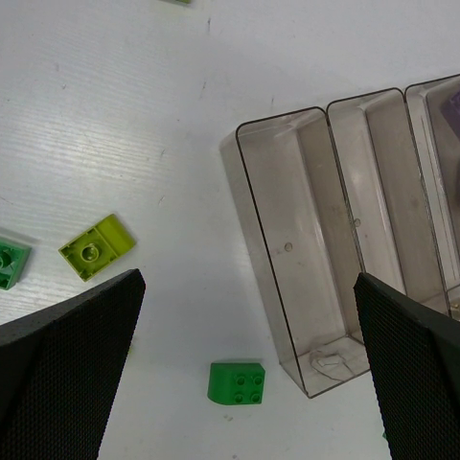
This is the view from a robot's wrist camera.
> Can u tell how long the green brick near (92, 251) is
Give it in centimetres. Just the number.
4.8
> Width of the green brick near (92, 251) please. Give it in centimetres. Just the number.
3.1
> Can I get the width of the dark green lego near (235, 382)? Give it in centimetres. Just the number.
4.9
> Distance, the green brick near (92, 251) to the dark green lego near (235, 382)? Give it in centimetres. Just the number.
16.4
